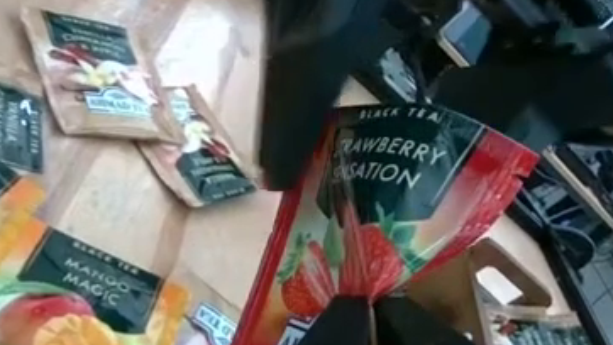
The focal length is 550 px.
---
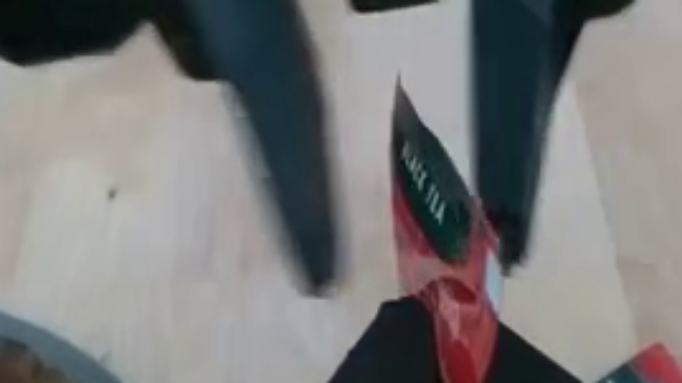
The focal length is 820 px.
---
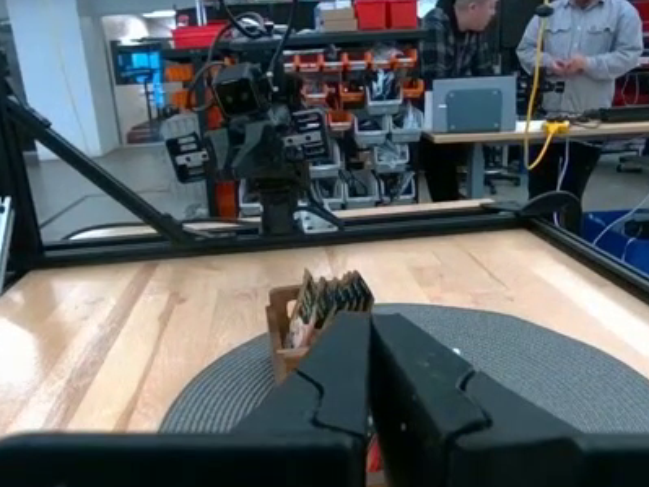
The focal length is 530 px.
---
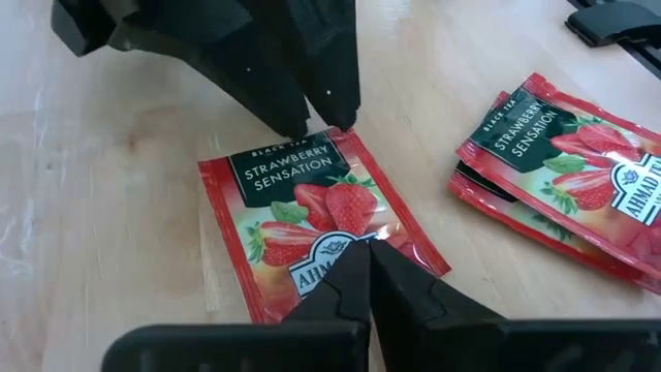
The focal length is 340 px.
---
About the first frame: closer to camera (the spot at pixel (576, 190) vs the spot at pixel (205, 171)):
The spot at pixel (205, 171)
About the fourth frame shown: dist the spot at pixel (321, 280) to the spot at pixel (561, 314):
3 in
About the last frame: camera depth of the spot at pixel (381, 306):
3 in
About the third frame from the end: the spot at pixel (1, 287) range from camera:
13 in
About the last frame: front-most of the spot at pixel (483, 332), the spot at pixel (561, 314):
The spot at pixel (483, 332)
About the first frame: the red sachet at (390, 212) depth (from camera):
4 in
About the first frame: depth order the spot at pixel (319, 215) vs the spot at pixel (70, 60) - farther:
The spot at pixel (70, 60)
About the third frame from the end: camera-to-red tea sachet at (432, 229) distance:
4 in
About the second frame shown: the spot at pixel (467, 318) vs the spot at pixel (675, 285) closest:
The spot at pixel (467, 318)
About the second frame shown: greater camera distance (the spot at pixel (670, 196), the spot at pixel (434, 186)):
The spot at pixel (670, 196)
